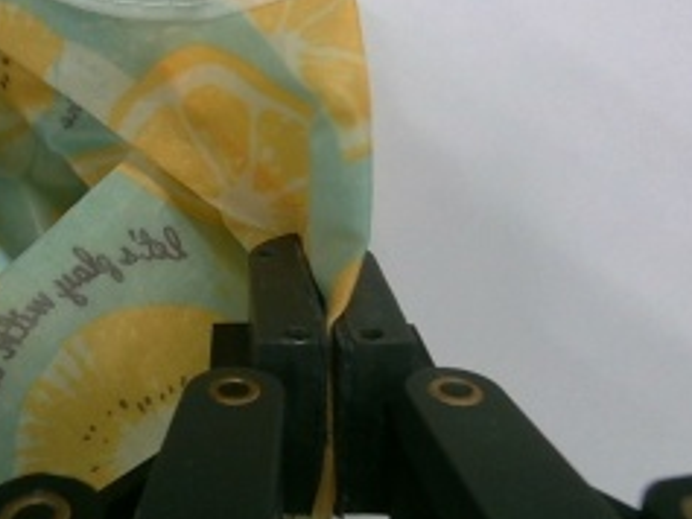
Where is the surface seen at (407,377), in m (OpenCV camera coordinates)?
(0.007, 0.015, 0.081)

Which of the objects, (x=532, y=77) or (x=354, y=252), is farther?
(x=532, y=77)

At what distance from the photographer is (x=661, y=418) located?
169 mm

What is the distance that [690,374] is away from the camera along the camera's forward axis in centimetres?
17.5

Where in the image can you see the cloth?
[115,281]

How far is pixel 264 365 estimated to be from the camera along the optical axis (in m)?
0.08

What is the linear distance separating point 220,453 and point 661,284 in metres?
0.15

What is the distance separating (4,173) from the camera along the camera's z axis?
0.13 metres

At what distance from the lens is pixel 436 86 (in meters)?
0.18

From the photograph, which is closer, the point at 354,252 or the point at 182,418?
the point at 182,418

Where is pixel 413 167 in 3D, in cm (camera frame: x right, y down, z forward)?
(1.7, -2.5, 17.4)

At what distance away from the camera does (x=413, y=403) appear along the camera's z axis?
71 millimetres

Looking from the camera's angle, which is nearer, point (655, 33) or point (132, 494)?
point (132, 494)

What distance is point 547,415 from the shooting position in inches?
6.38

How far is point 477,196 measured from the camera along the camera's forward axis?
17.5 centimetres

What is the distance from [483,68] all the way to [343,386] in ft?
0.44

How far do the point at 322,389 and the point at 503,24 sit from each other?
152mm
